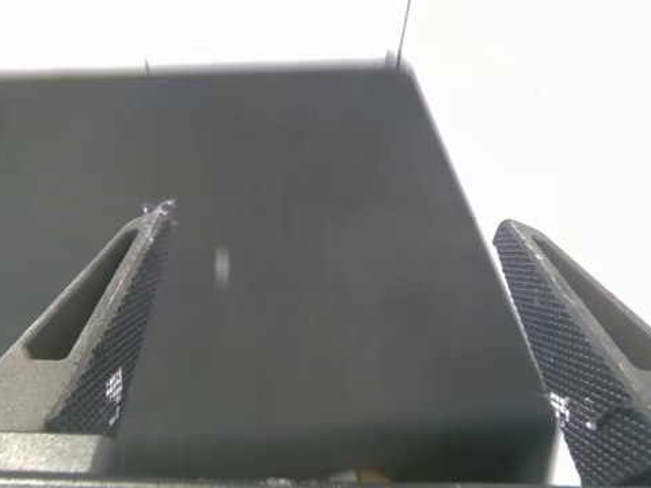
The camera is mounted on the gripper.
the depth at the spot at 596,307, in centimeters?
It's about 10.1 cm away.

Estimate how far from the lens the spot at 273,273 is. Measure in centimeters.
Depth: 46.3 cm.

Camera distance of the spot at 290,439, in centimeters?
About 35.7 cm from the camera.

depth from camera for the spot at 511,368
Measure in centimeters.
41.0 cm from the camera.

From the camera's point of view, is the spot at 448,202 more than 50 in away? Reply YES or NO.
NO

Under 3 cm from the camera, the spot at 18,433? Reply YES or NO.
NO

